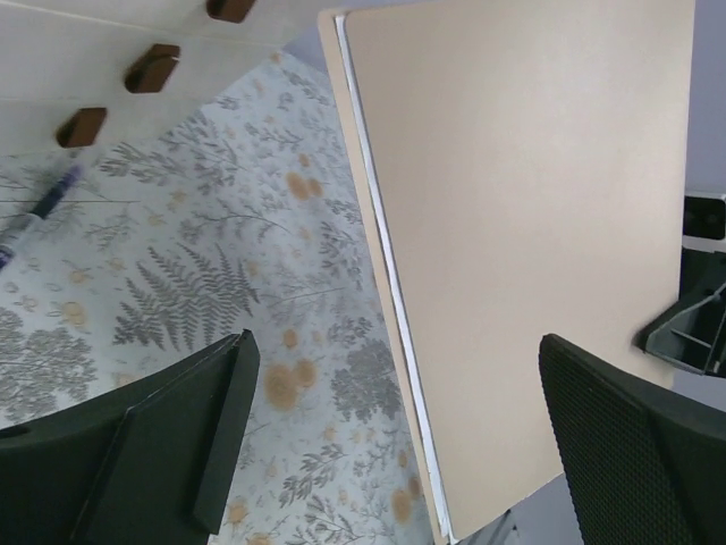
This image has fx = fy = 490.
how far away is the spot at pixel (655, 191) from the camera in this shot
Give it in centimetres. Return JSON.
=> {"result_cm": 31.1}
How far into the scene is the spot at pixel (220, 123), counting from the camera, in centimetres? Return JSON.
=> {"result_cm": 54.4}
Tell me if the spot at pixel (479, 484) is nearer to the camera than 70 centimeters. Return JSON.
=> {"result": true}
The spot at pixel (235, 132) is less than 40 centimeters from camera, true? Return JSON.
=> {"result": false}
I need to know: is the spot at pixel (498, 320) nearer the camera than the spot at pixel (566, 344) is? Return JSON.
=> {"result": false}
